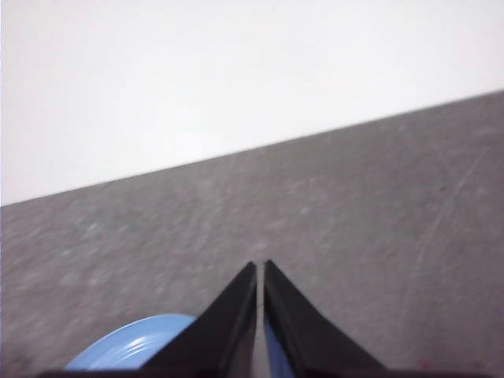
> I'm trying to aim at the blue plate at pixel (131, 350) — tell me the sideways and up/down shift.
5.3in left, 8.9in down
> How much reach is still needed along the approach axis to get level with the blue plate at pixel (131, 350)?
roughly 7.3in
